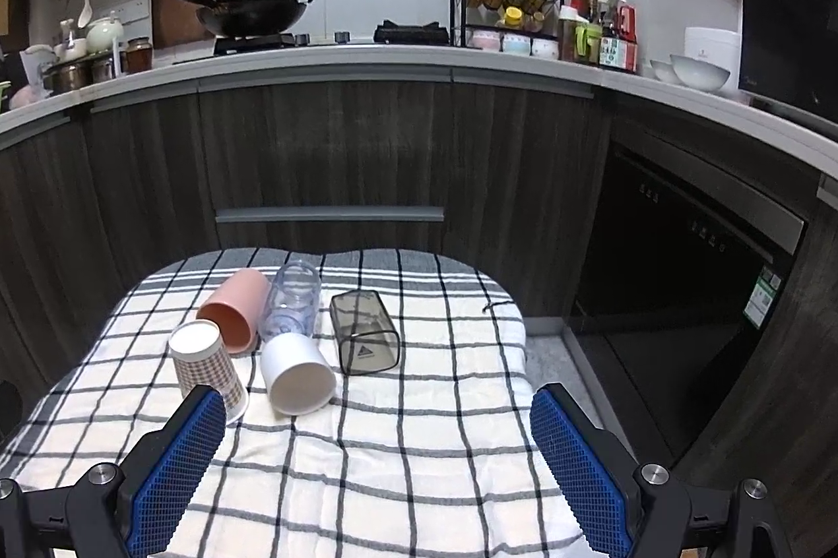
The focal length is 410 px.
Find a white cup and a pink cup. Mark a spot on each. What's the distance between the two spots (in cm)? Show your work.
White cup: pixel (299, 378), depth: about 37.0 cm
Pink cup: pixel (233, 307), depth: about 43.7 cm
Offset across the image: about 10.8 cm
Depth offset = 43.7 - 37.0 = 6.7 cm
Straight-line distance = sqrt(offset across the image^2 + depth offset^2) = sqrt(10.8^2 + 6.7^2) = 12.7 cm
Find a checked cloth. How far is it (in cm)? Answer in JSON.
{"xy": [398, 530], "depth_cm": 28.1}
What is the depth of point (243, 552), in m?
0.26
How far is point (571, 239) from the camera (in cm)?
101.3
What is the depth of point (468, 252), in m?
1.05
